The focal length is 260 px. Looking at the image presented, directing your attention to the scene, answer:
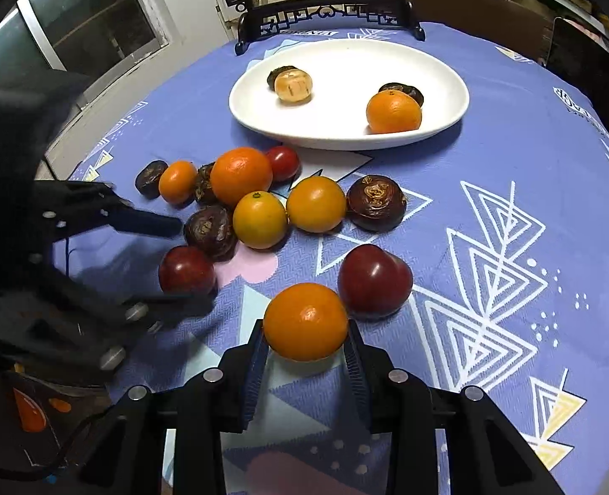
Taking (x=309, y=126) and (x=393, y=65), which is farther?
(x=393, y=65)

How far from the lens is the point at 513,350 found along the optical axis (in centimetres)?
11.2

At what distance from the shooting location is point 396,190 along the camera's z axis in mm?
161

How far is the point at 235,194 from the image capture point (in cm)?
16.6

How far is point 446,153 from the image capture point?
7.67 inches

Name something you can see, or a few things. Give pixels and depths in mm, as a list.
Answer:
- small orange (305, 320): 98 mm
- white plate (452, 114): 181 mm

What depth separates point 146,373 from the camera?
144 millimetres

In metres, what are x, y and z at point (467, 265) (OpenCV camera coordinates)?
(0.107, 0.011, 0.146)

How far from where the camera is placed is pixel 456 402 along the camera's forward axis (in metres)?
0.061

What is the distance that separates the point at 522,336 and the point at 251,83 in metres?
0.361

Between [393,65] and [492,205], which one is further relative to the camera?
[393,65]

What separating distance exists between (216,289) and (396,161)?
0.563 ft

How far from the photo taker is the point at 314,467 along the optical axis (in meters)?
0.102

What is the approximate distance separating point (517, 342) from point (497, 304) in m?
0.029

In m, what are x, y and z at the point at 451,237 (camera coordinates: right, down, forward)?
(0.101, -0.008, 0.158)

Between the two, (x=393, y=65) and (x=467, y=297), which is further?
(x=393, y=65)

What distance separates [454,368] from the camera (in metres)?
0.118

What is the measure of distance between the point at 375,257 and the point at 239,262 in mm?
96
